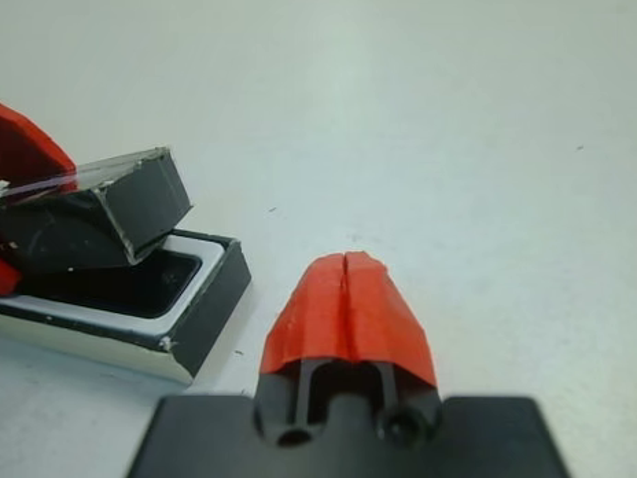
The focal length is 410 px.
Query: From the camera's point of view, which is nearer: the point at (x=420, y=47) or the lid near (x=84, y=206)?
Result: the lid near (x=84, y=206)
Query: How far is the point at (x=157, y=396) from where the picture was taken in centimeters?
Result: 12.8 cm
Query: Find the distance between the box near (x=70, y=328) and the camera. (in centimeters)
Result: 12.8 cm
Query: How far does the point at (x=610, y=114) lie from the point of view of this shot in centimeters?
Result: 21.8 cm
